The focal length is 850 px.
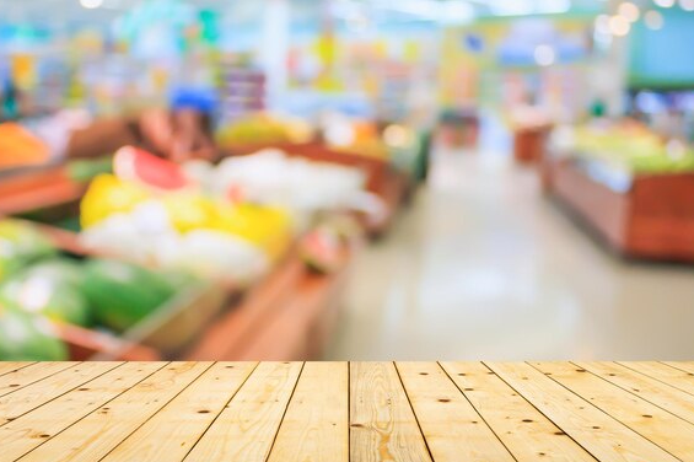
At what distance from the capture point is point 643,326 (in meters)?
3.56

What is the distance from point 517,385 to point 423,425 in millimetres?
609

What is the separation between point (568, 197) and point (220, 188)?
13.0 ft

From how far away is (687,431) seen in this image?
2047 millimetres

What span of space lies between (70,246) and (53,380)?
0.38 metres

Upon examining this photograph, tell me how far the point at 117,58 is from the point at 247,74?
3.20 feet

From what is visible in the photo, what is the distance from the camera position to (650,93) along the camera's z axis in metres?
5.06

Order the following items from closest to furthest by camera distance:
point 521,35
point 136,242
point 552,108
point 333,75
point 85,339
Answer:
point 85,339, point 136,242, point 521,35, point 333,75, point 552,108

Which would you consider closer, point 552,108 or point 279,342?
point 279,342

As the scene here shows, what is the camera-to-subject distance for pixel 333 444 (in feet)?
6.07

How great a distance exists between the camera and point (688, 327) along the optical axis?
350 cm

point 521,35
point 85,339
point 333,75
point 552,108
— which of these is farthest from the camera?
point 552,108

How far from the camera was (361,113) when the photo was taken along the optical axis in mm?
4569

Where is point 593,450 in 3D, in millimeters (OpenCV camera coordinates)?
(542, 481, 1866)

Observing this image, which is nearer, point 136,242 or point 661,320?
point 136,242

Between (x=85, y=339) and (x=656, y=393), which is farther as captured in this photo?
(x=656, y=393)

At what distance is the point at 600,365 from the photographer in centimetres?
295

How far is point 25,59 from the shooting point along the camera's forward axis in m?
2.64

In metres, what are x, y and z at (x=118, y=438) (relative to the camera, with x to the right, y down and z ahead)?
(-0.51, 0.46, 1.90)

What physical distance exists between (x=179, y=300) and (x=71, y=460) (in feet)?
1.80

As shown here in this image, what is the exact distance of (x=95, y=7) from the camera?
299 centimetres

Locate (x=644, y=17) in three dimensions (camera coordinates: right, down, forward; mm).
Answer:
(1311, -940, 3756)

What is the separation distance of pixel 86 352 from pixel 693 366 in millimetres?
2068
